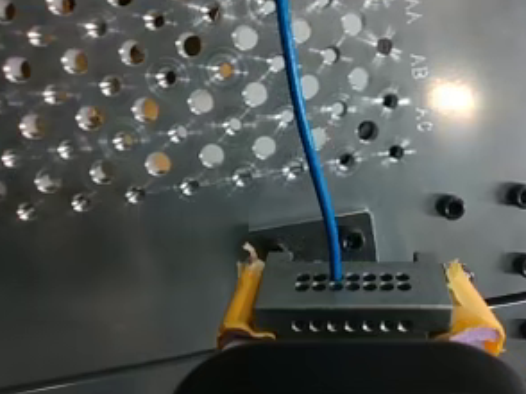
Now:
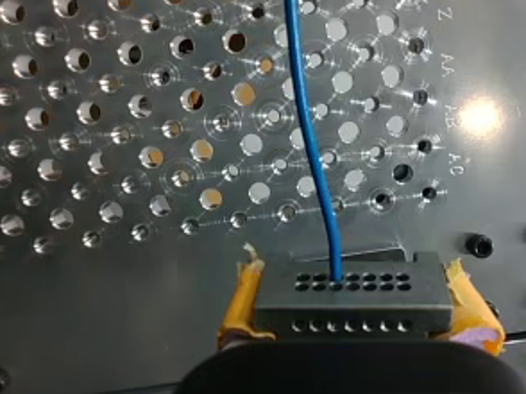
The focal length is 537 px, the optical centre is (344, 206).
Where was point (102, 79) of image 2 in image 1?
[31, 32]
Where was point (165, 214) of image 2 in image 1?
[108, 181]
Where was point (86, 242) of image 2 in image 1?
[22, 215]
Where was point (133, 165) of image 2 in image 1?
[70, 128]
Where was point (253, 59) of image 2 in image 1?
[199, 6]
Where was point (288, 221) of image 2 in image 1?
[245, 186]
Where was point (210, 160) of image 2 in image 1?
[155, 120]
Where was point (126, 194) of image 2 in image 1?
[63, 160]
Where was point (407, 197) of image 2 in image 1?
[372, 157]
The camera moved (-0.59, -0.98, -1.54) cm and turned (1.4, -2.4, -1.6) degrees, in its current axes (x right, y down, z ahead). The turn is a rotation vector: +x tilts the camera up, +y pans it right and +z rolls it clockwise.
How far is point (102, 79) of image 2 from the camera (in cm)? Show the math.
Match in image 1: (31, 32)
Lens distortion: small
Corrected for the turn = (31, 32) rotated by (-1.4, 2.4, 1.6) degrees = (67, 42)
Parallax in y = 42 − 79 = -37 px
Pixels from centre = 42 − 206 = -164 px
Depth = (focal length × move down − pixels from centre × move ahead) / parallax = (537 × (-0.98) − (-164) × (-1.54)) / (-37) = (-526.26 − 252.56) / (-37) = -778.82 / (-37) = 21.0 cm
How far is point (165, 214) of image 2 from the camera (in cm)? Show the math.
Match in image 1: (108, 181)
Lens distortion: small
Corrected for the turn = (108, 181) rotated by (-1.4, 2.4, 1.6) degrees = (135, 188)
Parallax in x = 135 − 165 = -30 px
Pixels from centre = 135 − 344 = -209 px
Depth = (focal length × move right − pixels from centre × move ahead) / parallax = (537 × (-0.59) − (-209) × (-1.54)) / (-30) = (-316.83 − 321.86) / (-30) = -638.69 / (-30) = 21.3 cm
